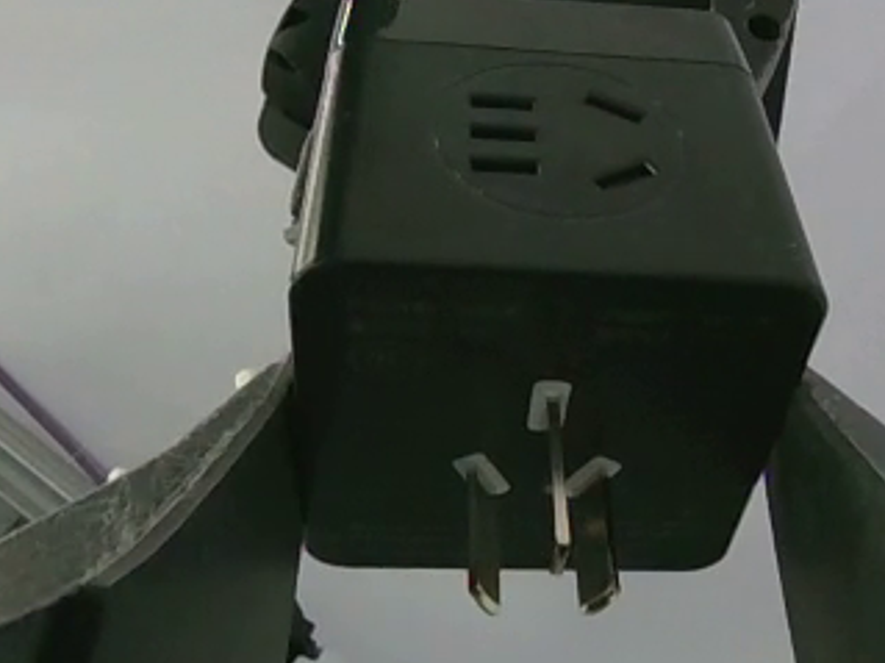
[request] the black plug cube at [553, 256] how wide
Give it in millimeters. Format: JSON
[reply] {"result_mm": 56}
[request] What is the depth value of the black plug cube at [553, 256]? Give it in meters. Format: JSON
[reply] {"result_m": 0.114}
